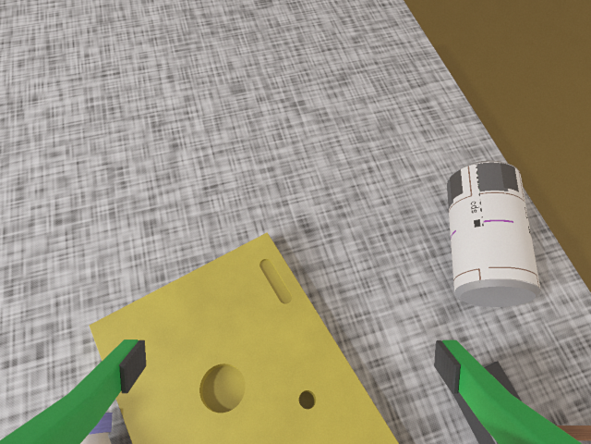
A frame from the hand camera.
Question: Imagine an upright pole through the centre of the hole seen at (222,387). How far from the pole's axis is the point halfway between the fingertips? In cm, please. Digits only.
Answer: 5

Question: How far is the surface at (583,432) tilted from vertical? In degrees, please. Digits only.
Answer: 90

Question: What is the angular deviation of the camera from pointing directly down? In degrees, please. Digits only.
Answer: 27

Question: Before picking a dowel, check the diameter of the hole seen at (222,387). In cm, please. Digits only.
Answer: 4

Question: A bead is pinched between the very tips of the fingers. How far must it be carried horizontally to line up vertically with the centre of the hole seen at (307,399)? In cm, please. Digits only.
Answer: 2

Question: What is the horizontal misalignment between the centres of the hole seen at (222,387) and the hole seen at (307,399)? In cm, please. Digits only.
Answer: 7

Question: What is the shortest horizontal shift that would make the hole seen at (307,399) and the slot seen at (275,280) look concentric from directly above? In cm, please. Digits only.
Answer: 10

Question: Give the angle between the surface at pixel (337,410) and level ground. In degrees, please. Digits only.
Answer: 0

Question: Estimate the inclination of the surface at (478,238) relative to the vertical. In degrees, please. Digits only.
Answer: 48

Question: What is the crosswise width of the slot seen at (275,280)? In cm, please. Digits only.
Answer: 1

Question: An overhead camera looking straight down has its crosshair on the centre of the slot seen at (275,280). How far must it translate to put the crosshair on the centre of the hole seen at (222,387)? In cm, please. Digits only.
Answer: 10

